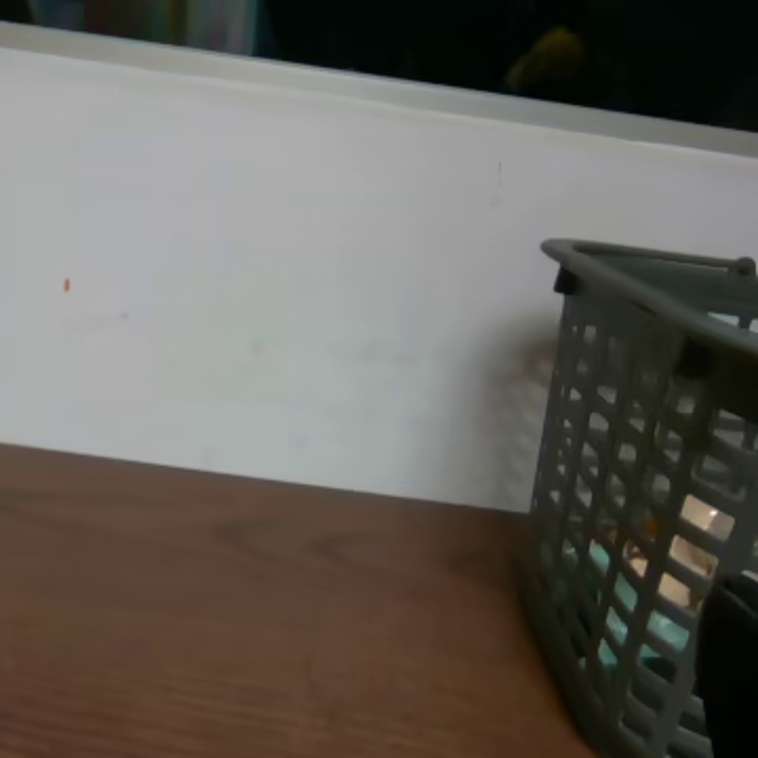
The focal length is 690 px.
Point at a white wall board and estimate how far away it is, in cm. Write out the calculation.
Location: (293, 335)
Edges: (252, 474), (305, 94)
Span in pixels = √((305 - 252)² + (474 - 94)²) = 384 px
True span ≈ 35.2 cm
Distance from the camera = focal length × true span / span in pixels = 690 × 35.2 / 384 = 63.3 cm
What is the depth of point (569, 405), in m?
0.465
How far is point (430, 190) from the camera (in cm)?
58.5
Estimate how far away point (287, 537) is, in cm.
58.6
